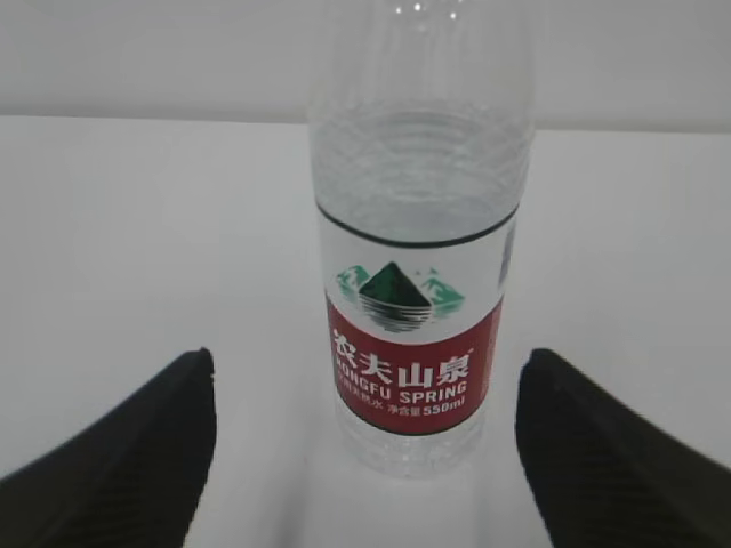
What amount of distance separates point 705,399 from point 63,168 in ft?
1.437

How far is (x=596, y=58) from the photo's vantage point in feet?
1.423

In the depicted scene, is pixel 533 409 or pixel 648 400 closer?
pixel 533 409

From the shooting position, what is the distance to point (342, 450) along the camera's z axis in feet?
0.776

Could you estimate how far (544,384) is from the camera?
102 millimetres

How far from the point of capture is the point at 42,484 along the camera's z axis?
0.071m

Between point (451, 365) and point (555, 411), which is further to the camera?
point (451, 365)

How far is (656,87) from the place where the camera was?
44.4 centimetres

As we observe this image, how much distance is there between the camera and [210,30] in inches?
17.62

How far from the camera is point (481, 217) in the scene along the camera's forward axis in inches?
5.91

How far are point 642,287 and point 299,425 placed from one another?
7.79 inches

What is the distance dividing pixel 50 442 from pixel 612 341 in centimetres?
26.3

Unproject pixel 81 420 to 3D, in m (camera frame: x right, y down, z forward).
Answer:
(-0.128, 0.075, 0.252)

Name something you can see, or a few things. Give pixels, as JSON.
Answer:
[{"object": "water", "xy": [417, 170]}]

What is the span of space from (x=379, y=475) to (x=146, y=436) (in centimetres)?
16.1

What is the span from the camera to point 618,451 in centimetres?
7.9

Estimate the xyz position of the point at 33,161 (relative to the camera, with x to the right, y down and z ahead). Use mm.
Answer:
(-258, -71, 436)

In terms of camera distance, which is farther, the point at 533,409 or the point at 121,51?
the point at 121,51
